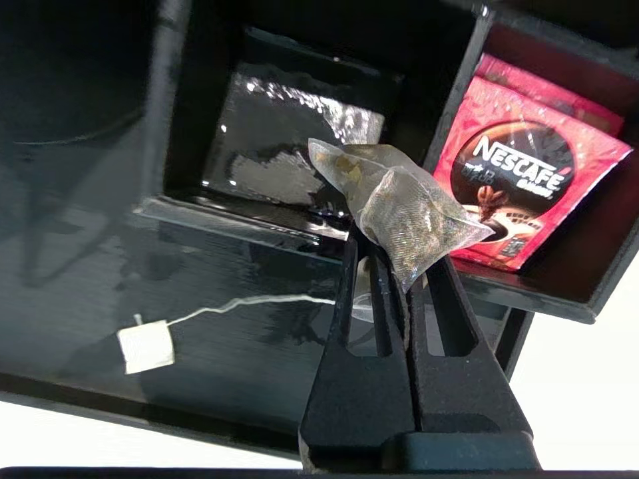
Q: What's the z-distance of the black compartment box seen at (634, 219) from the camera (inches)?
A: roughly 5.5 in
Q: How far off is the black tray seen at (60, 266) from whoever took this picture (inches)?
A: roughly 7.6 in
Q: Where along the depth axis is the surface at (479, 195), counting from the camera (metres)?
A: roughly 0.156 m
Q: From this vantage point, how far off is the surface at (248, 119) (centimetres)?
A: roughly 17.8 cm
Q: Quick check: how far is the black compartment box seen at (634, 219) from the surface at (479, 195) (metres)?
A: roughly 0.052 m
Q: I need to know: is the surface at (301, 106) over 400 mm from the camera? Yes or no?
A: no
